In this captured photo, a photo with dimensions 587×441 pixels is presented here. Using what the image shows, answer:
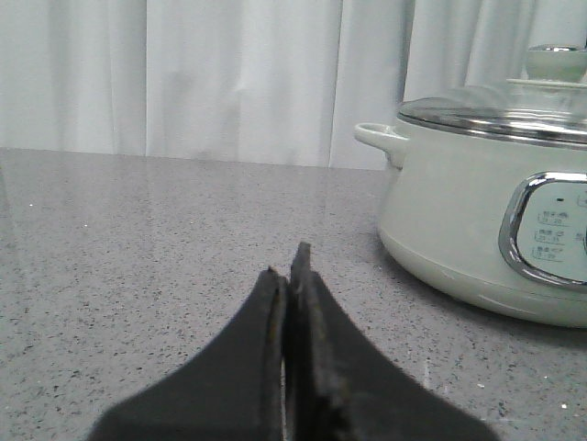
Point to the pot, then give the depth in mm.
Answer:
(477,211), 304 mm

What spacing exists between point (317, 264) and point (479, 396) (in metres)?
0.180

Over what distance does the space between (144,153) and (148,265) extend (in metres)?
0.440

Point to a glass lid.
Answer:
[500,105]

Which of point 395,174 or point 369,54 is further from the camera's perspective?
point 369,54

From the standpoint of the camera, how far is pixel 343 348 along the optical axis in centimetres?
8.0

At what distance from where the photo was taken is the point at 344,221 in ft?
1.709

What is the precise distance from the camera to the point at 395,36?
727 millimetres

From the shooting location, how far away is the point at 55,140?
772mm

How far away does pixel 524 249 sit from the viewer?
0.286m

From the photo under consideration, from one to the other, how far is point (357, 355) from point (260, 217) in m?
0.444

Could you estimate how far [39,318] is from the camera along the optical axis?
300 mm

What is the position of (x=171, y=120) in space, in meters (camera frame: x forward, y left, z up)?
(0.763, 0.207, 0.134)

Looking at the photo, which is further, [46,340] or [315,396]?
[46,340]

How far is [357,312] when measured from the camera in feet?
1.081

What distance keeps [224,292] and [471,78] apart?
1.943ft

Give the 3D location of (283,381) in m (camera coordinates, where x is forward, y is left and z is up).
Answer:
(0.114, 0.003, -0.046)

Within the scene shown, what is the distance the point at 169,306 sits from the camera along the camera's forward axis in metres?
0.323

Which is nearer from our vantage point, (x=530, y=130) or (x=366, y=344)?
(x=366, y=344)
